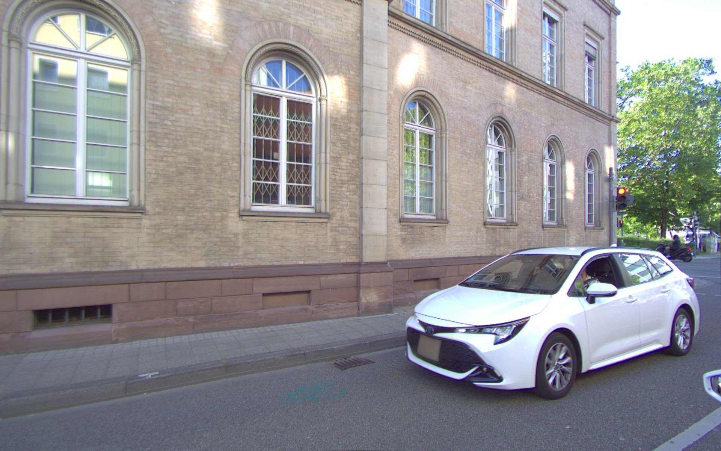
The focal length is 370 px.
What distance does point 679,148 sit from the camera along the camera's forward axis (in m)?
29.9

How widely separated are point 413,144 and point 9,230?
7.04m

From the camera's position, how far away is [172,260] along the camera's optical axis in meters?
5.47

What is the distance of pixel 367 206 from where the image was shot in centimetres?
699

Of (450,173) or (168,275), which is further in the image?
(450,173)

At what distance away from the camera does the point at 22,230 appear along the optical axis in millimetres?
4686

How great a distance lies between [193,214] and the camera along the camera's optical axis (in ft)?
18.4

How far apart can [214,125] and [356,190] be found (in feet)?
8.66

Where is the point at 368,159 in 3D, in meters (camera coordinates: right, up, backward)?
(0.11, 1.24, -6.99)

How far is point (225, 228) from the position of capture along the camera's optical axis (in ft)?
19.2

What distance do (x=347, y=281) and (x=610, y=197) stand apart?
1236 centimetres

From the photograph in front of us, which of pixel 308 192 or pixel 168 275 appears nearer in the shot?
pixel 168 275

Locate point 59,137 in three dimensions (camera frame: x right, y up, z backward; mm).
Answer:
(-4431, 1276, -5398)

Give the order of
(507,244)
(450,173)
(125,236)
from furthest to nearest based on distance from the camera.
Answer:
(507,244) > (450,173) > (125,236)

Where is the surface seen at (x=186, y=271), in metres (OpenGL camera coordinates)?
(-2.65, -0.62, -5.53)

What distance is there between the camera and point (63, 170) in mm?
5409

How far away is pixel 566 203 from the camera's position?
1259cm

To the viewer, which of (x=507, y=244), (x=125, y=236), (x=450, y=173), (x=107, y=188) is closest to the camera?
(x=125, y=236)

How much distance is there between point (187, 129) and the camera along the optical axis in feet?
18.2

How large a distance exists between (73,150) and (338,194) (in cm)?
395

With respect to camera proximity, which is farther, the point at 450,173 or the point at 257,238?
the point at 450,173

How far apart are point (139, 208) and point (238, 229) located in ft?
4.57

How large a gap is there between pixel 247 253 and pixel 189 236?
89 centimetres
